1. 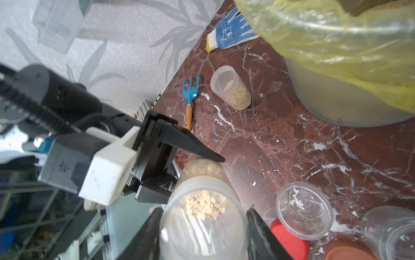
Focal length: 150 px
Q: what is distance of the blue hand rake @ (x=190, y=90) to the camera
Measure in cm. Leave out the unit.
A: 53.3
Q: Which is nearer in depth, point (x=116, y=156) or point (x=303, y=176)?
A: point (x=116, y=156)
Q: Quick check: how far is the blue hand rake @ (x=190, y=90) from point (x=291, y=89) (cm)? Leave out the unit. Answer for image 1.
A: 31.9
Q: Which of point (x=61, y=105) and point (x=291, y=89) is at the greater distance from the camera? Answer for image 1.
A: point (x=291, y=89)
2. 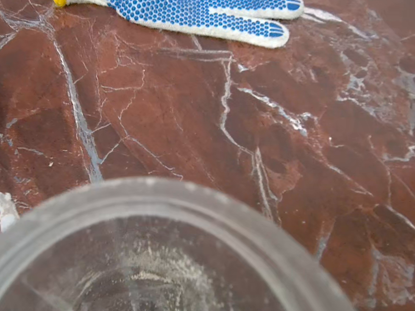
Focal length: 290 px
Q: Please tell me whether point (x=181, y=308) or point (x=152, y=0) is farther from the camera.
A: point (x=152, y=0)
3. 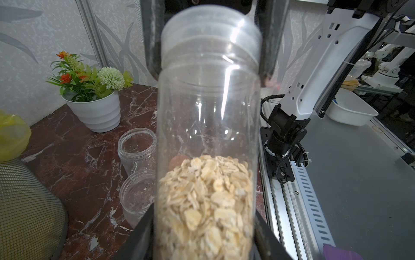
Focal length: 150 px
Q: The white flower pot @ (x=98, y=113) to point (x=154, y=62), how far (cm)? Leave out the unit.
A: 42.6
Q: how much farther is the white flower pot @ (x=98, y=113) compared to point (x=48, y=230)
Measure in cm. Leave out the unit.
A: 16.7
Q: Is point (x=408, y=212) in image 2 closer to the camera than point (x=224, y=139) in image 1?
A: yes
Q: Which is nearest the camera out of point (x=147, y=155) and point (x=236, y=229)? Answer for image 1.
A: point (x=236, y=229)
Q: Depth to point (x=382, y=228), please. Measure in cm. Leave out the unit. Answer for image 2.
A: 19.8
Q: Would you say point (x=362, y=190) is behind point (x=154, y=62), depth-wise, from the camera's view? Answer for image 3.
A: yes
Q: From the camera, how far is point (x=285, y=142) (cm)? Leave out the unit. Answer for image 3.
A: 40.2
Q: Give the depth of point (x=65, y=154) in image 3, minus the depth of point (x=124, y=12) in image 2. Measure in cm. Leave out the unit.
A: 17.1
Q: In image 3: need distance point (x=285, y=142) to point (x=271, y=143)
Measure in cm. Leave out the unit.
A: 3.9
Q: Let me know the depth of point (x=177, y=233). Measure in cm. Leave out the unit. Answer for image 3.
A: 6.1
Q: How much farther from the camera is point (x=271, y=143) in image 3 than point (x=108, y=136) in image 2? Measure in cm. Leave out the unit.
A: 25.6
